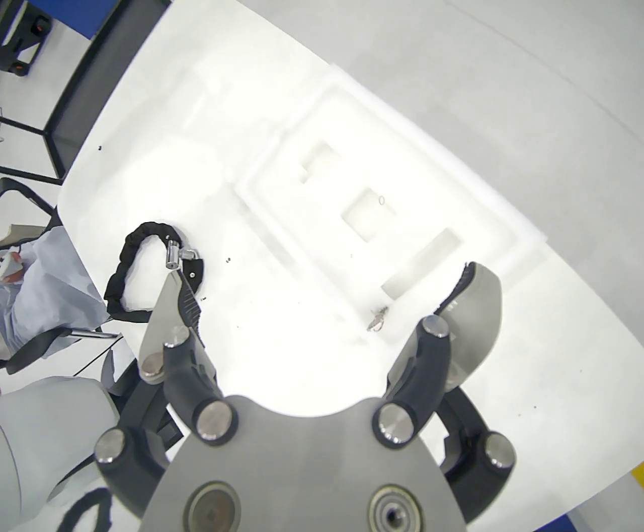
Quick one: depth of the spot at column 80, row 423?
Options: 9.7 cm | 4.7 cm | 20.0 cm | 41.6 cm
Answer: 41.6 cm
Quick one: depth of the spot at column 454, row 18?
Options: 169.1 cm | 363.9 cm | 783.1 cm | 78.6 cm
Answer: 78.6 cm
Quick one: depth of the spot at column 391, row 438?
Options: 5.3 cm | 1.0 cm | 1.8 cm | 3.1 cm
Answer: 5.3 cm
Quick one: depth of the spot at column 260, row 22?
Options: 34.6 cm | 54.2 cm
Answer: 34.6 cm
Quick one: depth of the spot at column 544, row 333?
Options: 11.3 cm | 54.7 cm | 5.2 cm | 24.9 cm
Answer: 24.9 cm
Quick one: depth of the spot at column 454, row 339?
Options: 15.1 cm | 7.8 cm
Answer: 7.8 cm
